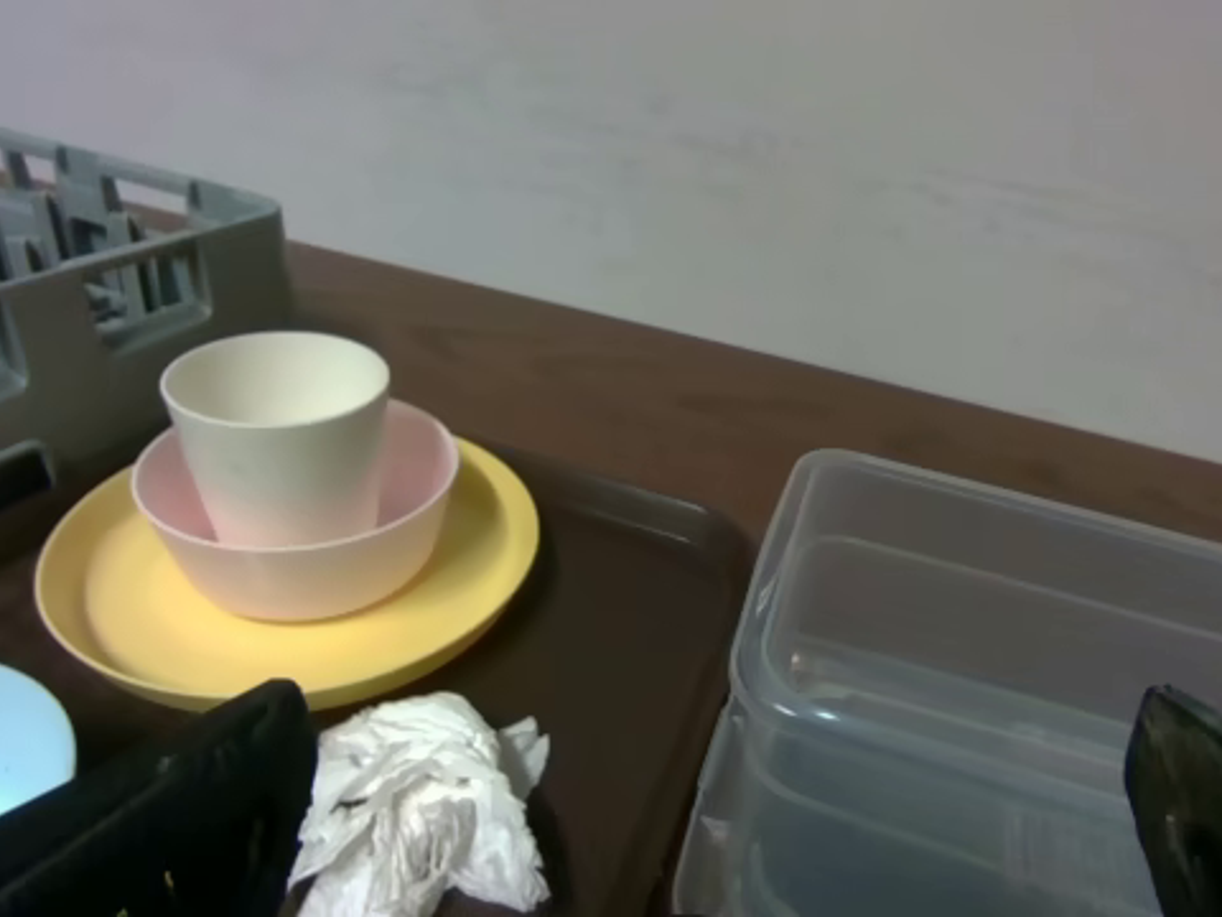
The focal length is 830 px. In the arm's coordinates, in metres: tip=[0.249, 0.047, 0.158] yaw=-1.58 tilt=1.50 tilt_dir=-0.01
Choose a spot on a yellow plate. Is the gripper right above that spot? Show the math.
Yellow plate: pixel (189, 653)
Spot straight below the gripper: below the image
Gap right in the image: about -0.174 m
Gap up in the image: about 0.155 m
Image right, in the arm's axes = (cos(yaw), sin(yaw)) = (cos(-1.58), sin(-1.58)) = (-0.009, -1.000)
Image up, in the arm's axes = (-sin(yaw), cos(yaw)) = (1.000, -0.009)
Move = gap right * image right + gap up * image up = -0.174 * (-0.009, -1.000) + 0.155 * (1.000, -0.009) = (0.157, 0.173) m
Target = tip + move = (0.249, 0.047) + (0.157, 0.173) = (0.406, 0.220) m
Distance to move = sqrt(0.157^2 + 0.173^2) = 0.234 m
Lined up (within 0.02 m)? 0.234 >= 0.02, so no
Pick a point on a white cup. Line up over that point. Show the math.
White cup: pixel (278, 393)
Spot straight below the gripper: below the image
Gap right in the image: about -0.164 m
Gap up in the image: about 0.224 m
Image right, in the arm's axes = (cos(yaw), sin(yaw)) = (cos(-1.58), sin(-1.58)) = (-0.009, -1.000)
Image up, in the arm's axes = (-sin(yaw), cos(yaw)) = (1.000, -0.009)
Move = gap right * image right + gap up * image up = -0.164 * (-0.009, -1.000) + 0.224 * (1.000, -0.009) = (0.225, 0.162) m
Target = tip + move = (0.249, 0.047) + (0.225, 0.162) = (0.474, 0.209) m
Distance to move = sqrt(0.225^2 + 0.162^2) = 0.277 m
Lined up to begin with (within 0.02 m)? 0.277 >= 0.02, so no
